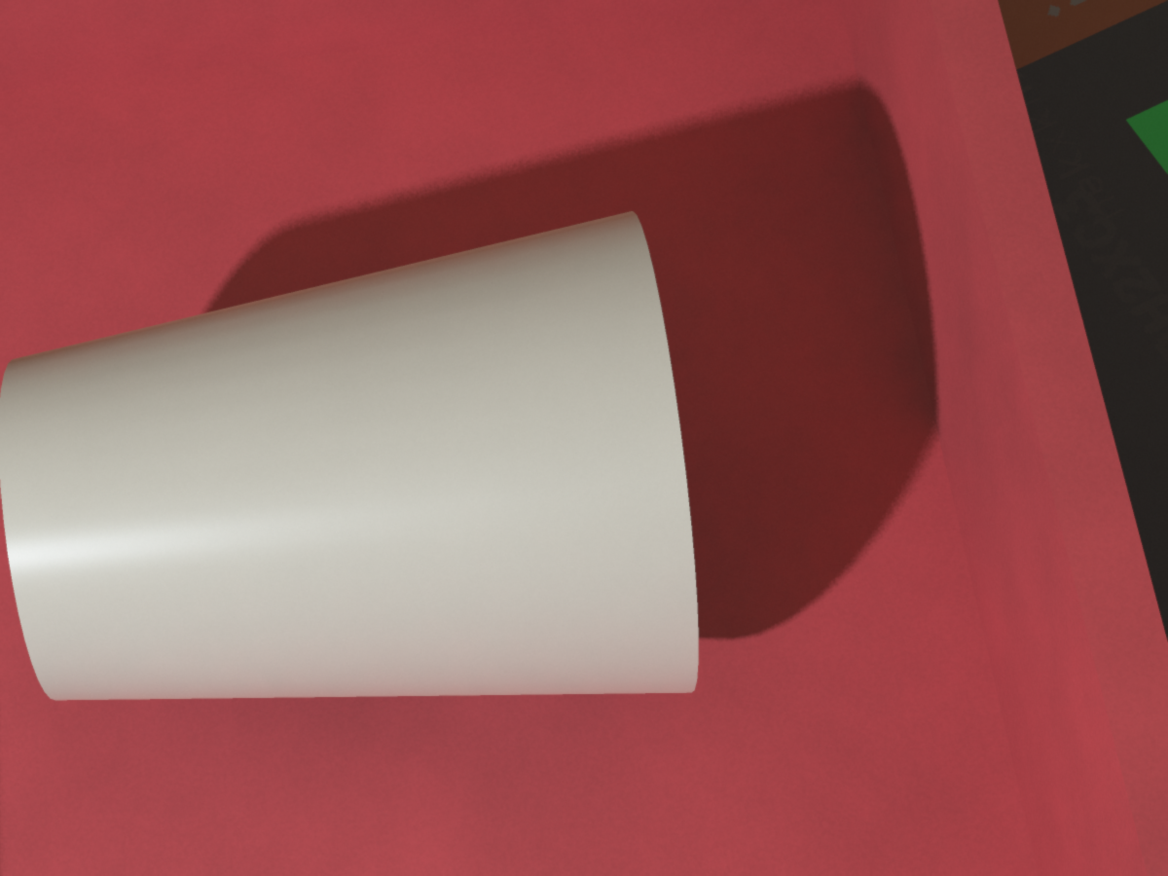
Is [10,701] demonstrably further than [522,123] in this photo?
No

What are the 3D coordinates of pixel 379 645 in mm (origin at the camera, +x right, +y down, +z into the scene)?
(-34, 34, 403)

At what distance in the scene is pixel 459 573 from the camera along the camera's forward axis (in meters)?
0.395

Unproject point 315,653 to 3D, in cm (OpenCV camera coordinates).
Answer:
(-4.5, 3.6, 40.5)

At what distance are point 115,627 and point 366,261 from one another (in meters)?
0.125

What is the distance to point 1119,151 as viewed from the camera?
51.6cm

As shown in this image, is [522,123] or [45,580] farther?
[522,123]

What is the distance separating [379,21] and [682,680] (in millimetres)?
176

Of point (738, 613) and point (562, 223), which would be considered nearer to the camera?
point (738, 613)

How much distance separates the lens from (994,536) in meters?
0.443

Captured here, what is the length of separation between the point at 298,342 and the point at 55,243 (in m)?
0.120

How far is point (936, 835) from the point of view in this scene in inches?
17.48

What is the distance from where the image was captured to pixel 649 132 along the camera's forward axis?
1.690ft

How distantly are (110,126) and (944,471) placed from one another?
190 millimetres

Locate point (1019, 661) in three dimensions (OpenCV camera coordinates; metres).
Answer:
(0.078, 0.040, 0.435)

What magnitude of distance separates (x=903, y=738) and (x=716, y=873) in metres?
0.044

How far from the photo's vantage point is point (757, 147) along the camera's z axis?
0.513m

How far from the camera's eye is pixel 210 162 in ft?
1.681

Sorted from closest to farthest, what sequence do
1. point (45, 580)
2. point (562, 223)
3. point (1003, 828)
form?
point (45, 580), point (1003, 828), point (562, 223)

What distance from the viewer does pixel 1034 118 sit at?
520mm

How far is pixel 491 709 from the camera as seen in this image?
0.456 metres

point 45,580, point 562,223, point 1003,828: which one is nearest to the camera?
point 45,580

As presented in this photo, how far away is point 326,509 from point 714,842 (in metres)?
0.104
